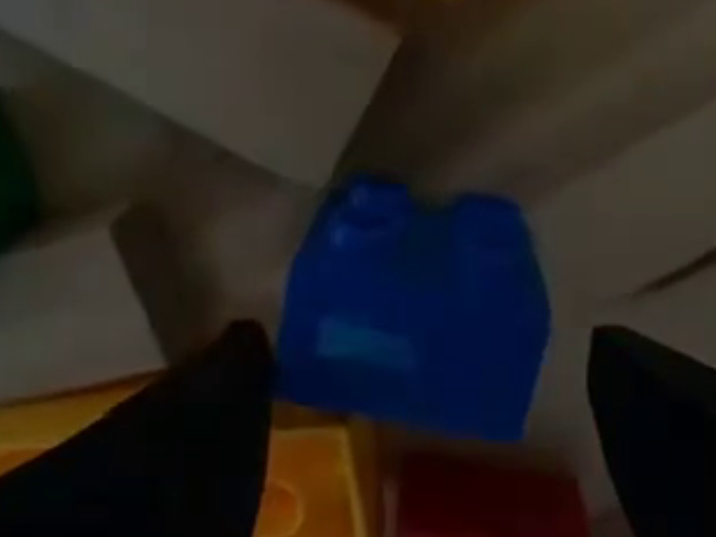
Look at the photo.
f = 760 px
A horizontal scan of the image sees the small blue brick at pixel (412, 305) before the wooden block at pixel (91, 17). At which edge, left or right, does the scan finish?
Left.

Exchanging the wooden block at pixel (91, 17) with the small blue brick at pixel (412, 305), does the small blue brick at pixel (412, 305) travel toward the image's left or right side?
Left.

